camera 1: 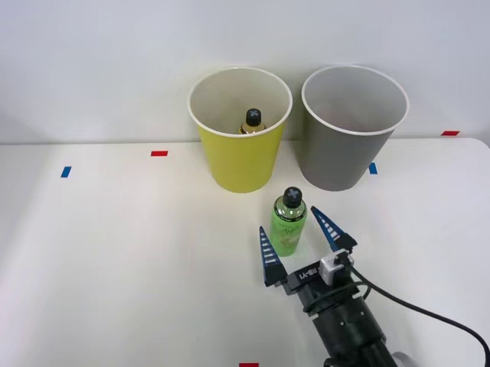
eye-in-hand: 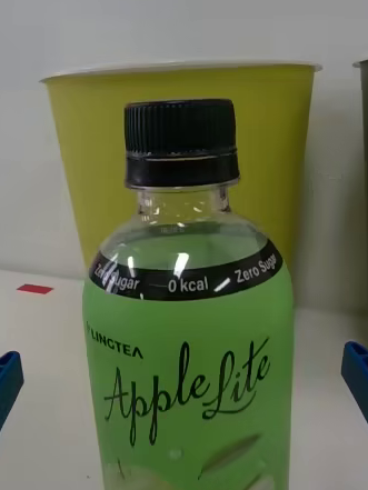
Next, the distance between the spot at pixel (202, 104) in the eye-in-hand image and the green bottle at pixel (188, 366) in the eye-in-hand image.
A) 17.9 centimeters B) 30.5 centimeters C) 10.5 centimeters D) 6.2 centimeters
D
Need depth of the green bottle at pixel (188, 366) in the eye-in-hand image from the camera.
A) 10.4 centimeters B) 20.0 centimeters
A
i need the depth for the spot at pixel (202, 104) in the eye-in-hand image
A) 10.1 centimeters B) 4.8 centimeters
A
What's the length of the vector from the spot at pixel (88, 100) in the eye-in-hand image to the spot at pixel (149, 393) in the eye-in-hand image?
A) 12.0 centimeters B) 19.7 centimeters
B
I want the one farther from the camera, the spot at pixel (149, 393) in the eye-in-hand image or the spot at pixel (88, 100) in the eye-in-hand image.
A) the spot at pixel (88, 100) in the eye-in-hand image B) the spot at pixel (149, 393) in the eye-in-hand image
A
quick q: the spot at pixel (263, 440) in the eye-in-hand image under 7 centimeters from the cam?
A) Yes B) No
B
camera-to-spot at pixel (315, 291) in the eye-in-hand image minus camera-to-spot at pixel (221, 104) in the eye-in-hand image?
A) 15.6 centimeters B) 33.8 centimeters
B
